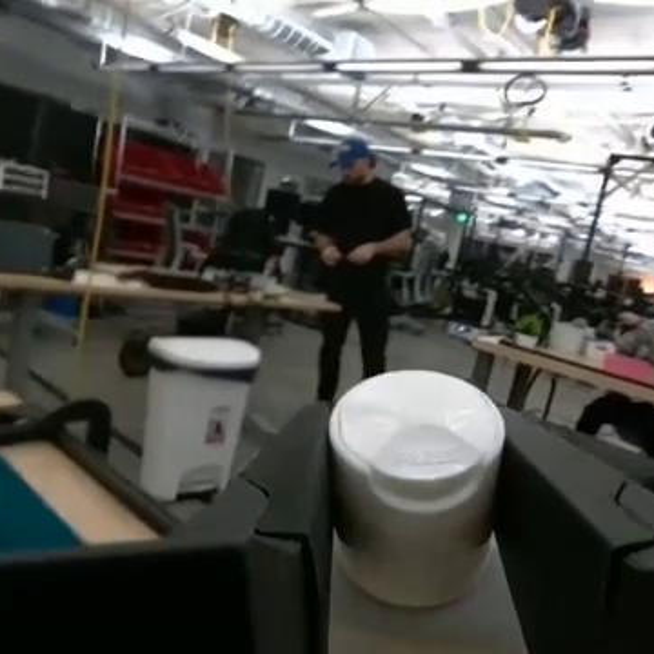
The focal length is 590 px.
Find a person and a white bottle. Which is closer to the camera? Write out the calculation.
Person: pixel (362, 249), depth ≈ 314.0 cm
White bottle: pixel (415, 480), depth ≈ 8.5 cm
Compare the depths: 8.5 < 314.0
Closer: white bottle
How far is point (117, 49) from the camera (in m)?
4.840
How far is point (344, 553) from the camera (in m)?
0.098
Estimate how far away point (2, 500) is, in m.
0.556
